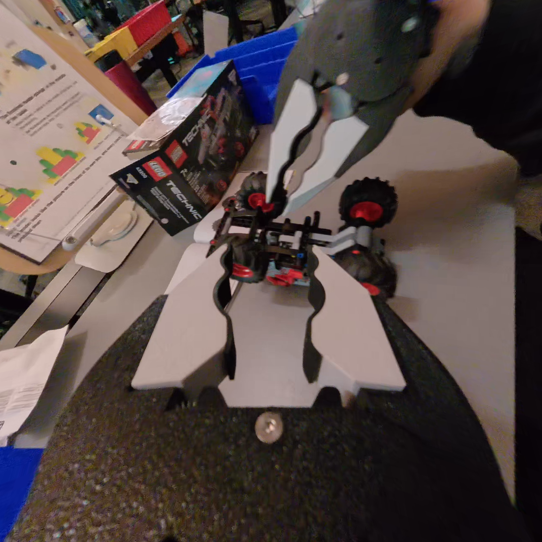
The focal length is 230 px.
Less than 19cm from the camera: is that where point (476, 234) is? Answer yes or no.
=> no
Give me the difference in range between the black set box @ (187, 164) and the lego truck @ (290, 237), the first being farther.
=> about 13.3cm
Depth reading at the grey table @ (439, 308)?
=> about 23.6cm
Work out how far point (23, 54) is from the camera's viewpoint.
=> about 33.1cm
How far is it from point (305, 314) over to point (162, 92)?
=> about 400.6cm
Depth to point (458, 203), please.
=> about 28.7cm
